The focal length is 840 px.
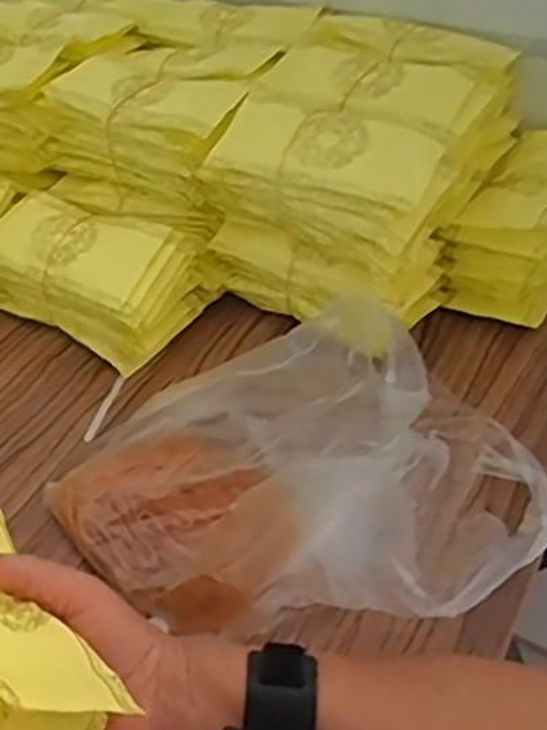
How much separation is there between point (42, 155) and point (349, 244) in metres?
0.325

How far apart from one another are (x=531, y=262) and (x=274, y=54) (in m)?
0.290

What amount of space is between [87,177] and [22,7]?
0.231 m

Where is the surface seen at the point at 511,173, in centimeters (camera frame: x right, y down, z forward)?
(20.8, -16.9, 74.9)

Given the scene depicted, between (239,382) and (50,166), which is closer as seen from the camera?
(239,382)

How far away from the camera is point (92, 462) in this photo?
57.4 centimetres

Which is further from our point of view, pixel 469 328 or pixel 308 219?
pixel 469 328

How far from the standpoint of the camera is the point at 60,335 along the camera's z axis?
0.717m

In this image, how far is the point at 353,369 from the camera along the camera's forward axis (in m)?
0.573

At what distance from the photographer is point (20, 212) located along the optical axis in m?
0.723

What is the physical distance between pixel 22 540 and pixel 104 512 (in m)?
0.066

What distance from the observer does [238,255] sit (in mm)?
702

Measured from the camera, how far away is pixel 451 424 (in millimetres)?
635

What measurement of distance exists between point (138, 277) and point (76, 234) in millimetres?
73

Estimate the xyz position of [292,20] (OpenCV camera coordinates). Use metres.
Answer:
(0.018, -0.328, 0.795)

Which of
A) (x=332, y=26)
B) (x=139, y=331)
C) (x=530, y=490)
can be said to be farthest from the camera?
(x=332, y=26)

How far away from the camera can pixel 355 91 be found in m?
0.683

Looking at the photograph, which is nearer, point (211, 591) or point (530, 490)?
point (211, 591)

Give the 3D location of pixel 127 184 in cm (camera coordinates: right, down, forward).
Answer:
(-12.9, -16.1, 73.6)

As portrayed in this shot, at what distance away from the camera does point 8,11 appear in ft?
2.755

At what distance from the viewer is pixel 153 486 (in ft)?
1.858

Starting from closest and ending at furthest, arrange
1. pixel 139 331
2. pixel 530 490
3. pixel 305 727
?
pixel 305 727, pixel 530 490, pixel 139 331

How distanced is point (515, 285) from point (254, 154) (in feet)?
0.780
